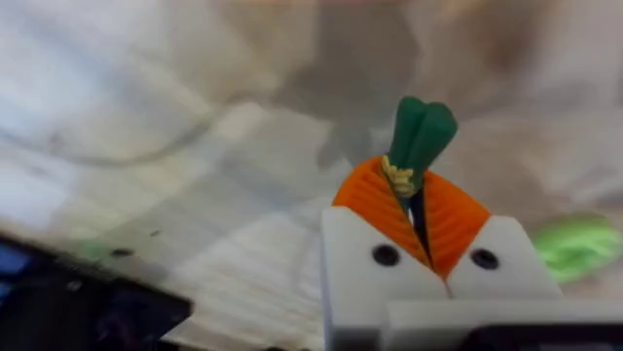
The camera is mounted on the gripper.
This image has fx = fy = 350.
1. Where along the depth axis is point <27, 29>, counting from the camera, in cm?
Estimated at 16.3 centimetres.
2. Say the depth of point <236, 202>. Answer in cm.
Depth: 23.9 centimetres.
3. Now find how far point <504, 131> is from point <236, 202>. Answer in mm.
About 185 millimetres.
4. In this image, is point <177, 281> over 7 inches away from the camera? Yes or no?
yes
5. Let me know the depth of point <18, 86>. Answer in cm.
Roughly 17.7 centimetres.
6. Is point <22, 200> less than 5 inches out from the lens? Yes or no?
no
